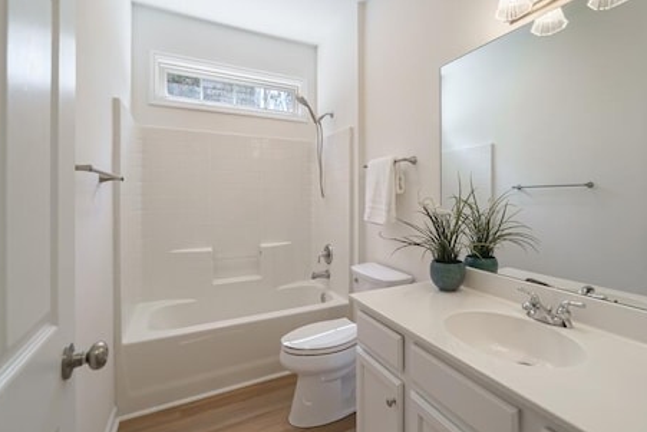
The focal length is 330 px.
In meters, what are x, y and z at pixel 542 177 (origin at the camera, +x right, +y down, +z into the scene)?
(0.90, -0.16, 1.22)

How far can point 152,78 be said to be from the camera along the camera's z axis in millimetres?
2732

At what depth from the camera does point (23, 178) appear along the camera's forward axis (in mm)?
608

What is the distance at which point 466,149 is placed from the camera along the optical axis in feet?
5.03

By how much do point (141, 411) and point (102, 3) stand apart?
2.17 meters

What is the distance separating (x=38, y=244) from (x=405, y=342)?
100cm

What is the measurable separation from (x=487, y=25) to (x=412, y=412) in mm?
1644

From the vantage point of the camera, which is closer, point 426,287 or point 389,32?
point 426,287

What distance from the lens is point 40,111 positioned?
0.66m

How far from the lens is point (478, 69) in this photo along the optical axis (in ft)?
4.76

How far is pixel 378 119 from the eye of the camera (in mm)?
2250

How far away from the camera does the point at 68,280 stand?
0.82 m

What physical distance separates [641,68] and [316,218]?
8.62 ft

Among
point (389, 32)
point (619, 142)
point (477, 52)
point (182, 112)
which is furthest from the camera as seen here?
point (182, 112)

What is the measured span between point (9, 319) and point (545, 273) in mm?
1508

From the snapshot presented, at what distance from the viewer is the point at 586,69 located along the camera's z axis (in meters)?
1.05

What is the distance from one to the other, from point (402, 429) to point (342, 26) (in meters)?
2.71

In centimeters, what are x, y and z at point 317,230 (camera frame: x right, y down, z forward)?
(-1, 12, 321)

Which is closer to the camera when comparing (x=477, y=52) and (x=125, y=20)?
(x=477, y=52)

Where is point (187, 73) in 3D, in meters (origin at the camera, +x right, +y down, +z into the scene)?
(-1.08, -1.18, 2.83)

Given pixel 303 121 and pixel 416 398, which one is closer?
pixel 416 398

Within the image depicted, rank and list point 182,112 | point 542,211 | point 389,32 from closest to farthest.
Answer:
point 542,211 < point 389,32 < point 182,112

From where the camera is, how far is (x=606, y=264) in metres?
1.03
